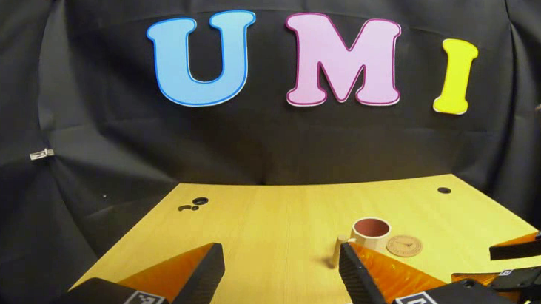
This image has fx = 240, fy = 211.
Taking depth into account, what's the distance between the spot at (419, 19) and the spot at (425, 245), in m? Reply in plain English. The distance from the spot at (419, 19) to the spot at (425, 245) is 0.744 m.
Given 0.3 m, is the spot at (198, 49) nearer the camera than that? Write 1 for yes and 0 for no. 0
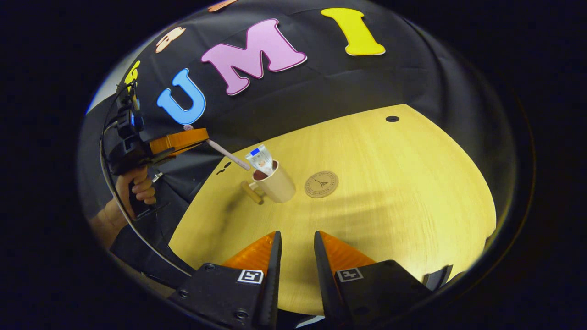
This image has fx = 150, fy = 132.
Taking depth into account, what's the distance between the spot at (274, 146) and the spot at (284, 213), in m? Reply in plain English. The distance from the spot at (274, 146) to the spot at (284, 213) is 0.414 m.
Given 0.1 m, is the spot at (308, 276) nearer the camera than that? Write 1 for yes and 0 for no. 0
